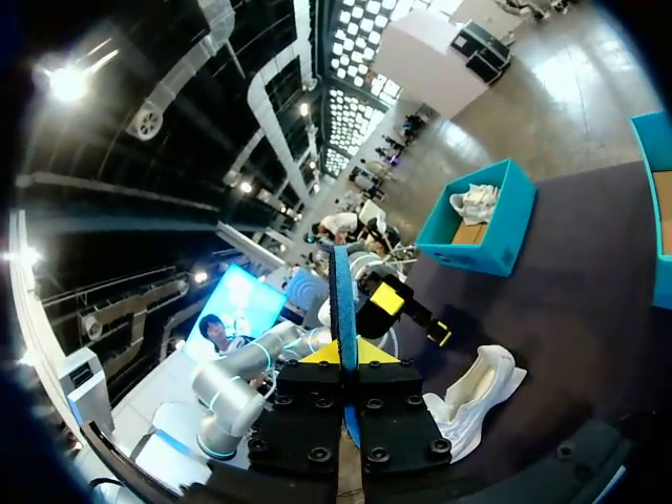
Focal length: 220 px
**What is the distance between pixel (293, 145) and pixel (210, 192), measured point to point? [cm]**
Around 358.8cm

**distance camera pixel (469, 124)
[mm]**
Around 3388mm

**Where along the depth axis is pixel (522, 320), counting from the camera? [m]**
Around 0.363m

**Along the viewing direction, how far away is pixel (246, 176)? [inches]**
Around 250.7in

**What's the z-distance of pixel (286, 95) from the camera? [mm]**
Around 5324mm

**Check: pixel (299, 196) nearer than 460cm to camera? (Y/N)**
N

